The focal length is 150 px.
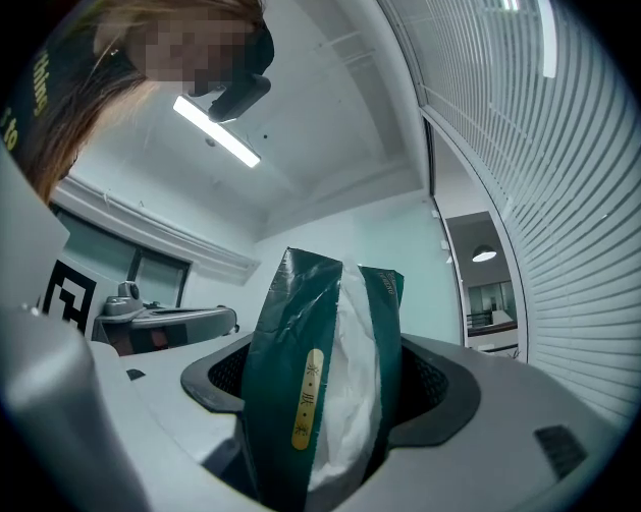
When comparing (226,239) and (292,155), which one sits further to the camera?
(226,239)

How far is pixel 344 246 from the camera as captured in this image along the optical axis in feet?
6.066

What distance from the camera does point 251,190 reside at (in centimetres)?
277.4

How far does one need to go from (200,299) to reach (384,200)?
10.620 ft

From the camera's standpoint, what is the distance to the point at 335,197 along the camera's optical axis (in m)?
2.398

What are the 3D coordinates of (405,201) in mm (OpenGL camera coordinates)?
(962, 629, -1562)

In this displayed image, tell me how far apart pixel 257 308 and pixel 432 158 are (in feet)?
10.321

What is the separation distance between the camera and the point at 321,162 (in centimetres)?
233.2

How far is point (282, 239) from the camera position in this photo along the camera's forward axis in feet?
8.718

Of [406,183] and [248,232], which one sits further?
[248,232]

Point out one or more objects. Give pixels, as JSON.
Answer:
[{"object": "packet", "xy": [318, 384]}]

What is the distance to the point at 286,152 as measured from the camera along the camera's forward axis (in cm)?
212.9

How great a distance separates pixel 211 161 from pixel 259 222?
62.38 inches

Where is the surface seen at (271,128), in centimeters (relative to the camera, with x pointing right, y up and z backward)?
(-69.8, 178.9, -174.8)

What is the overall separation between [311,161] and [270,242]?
1.634 metres

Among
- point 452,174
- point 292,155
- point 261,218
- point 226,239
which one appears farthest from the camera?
point 261,218

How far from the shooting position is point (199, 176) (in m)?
2.173

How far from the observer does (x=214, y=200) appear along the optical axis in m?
2.462
